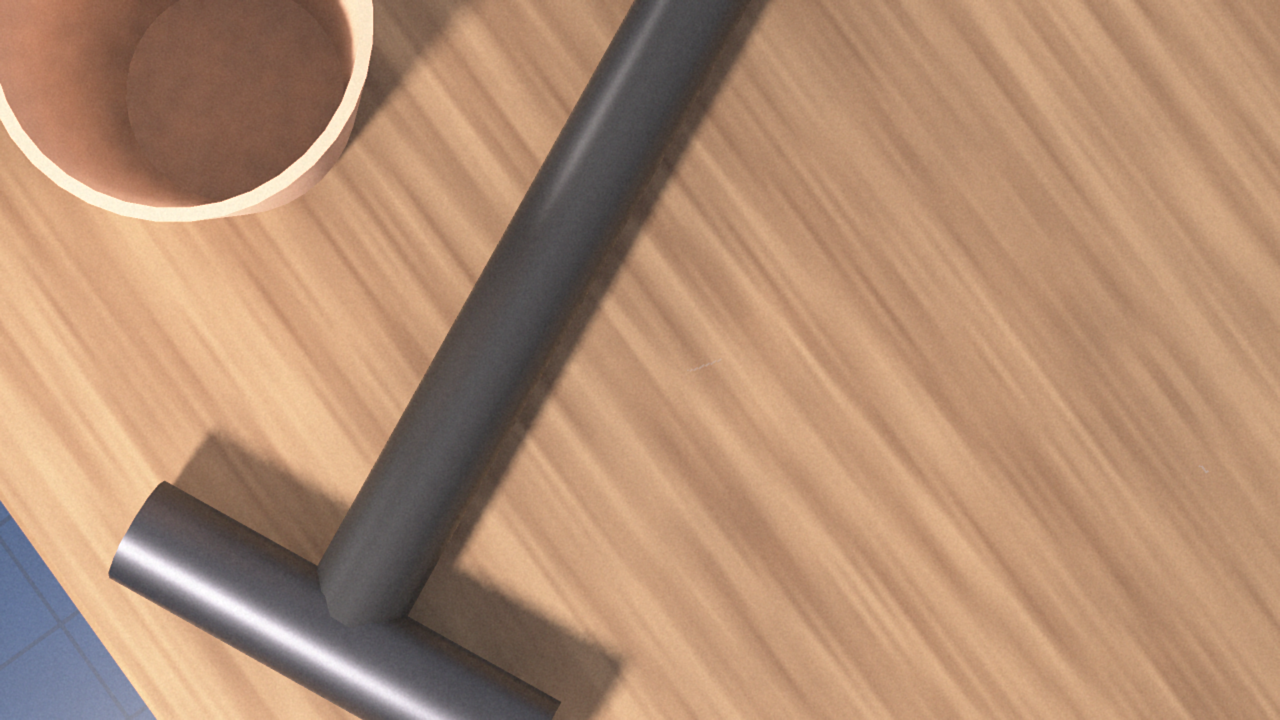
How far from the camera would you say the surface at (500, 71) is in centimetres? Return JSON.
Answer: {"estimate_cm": 81.6}
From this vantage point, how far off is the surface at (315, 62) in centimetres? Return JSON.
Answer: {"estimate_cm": 81.2}
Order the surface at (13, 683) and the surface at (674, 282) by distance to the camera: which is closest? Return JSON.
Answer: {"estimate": "surface at (674, 282)"}
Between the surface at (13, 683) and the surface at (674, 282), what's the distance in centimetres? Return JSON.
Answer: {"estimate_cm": 91.5}
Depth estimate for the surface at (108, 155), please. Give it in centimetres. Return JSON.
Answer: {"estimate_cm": 76.9}
